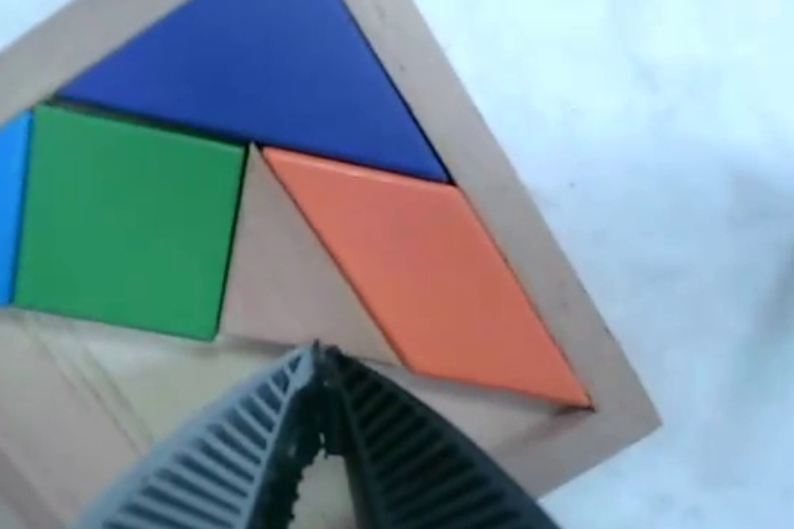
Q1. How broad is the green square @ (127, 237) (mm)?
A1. About 35 millimetres.

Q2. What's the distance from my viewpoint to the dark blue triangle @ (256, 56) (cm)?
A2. About 10.8 centimetres.

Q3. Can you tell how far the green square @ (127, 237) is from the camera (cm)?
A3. About 11.3 centimetres.

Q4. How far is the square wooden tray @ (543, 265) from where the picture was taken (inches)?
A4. About 4.7 inches.

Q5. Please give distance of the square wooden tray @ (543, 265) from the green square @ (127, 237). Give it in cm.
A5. About 7.3 centimetres.

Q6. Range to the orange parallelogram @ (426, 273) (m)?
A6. About 0.116 metres.

